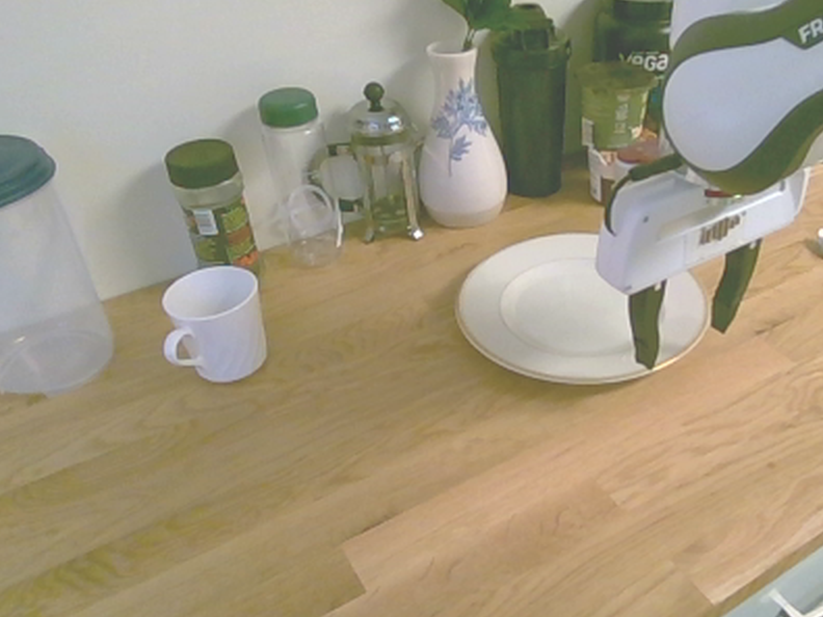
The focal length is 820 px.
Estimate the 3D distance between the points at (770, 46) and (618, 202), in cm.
18.7
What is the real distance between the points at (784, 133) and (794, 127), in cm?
0.6
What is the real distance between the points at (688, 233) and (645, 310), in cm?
7.7
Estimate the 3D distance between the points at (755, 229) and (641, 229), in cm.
13.4
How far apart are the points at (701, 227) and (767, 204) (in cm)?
7.4
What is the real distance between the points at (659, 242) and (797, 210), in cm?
15.6
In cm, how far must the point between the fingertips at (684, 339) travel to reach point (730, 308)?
4.9
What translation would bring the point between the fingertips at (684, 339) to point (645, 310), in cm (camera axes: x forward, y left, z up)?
-6.3, 4.4, 2.6
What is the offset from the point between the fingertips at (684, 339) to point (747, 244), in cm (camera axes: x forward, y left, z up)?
-4.1, -4.5, 8.2
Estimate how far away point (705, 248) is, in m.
0.641
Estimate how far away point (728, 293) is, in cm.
71.8
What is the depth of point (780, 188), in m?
0.663
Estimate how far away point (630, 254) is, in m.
0.593
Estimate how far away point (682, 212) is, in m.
0.607
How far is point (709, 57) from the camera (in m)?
0.434
